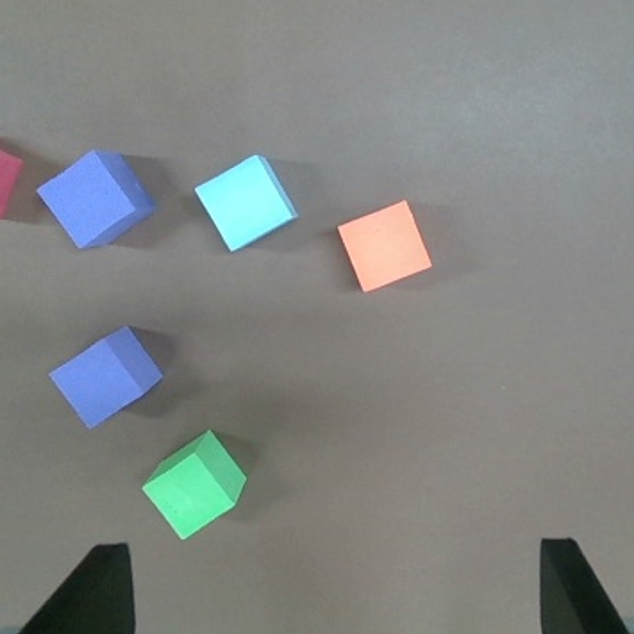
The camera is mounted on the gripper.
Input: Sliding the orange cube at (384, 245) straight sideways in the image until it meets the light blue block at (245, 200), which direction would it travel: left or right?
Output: left
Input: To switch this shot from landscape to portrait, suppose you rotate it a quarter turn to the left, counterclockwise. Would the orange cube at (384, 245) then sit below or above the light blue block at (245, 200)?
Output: above
